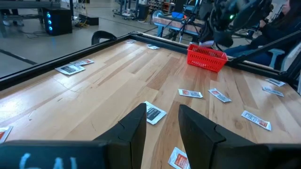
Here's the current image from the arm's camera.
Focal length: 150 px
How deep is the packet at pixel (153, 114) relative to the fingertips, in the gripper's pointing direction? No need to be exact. About 7 inches.
